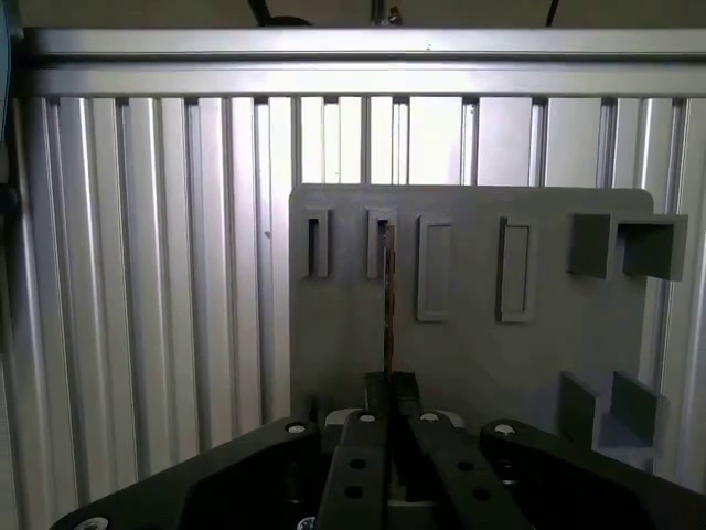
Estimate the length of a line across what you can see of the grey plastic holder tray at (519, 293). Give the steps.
Real size ~ 20.5 cm
Edge pixels: (291, 305), (642, 310)
Apparent size = sqrt((642 - 291)**2 + (310 - 305)**2) = 351 px
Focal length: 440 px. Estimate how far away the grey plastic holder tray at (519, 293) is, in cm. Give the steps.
Depth = focal length * real size / apparent size = 440 * 20.5 / 351 = 25.7 cm
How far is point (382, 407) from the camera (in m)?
0.133
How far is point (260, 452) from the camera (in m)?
0.099
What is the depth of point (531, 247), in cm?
23.8
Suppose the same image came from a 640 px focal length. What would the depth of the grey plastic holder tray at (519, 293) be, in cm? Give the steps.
Depth = focal length * real size / apparent size = 640 * 20.5 / 351 = 37.4 cm
